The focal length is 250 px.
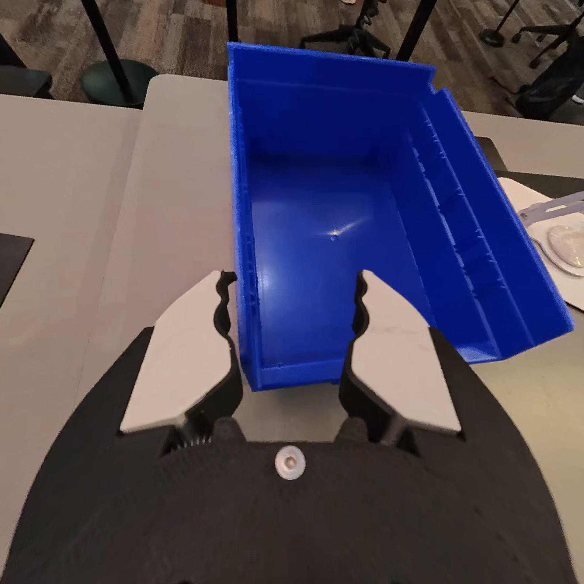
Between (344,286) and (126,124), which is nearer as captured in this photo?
(344,286)

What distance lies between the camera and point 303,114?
0.903 ft

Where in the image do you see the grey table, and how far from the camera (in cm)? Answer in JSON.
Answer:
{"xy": [95, 221], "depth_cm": 29.5}

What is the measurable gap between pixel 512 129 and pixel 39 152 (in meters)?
0.722

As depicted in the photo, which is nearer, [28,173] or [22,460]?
[22,460]

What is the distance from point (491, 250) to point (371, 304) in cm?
17.1

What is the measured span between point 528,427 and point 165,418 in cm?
32.4

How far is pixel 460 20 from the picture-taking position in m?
2.316

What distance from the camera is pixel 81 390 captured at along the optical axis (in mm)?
192

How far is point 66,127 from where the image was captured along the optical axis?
34.0cm

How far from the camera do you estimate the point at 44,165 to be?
31.3 cm

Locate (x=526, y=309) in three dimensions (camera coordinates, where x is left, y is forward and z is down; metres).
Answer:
(-0.171, 0.178, 0.013)

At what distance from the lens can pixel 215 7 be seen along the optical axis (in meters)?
1.753

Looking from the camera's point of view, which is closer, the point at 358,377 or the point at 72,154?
the point at 358,377

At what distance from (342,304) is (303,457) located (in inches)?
8.17

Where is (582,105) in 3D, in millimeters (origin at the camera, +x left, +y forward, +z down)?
(-2427, 2044, -1554)

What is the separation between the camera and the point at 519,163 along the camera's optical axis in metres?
0.387

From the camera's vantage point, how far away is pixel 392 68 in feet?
0.804
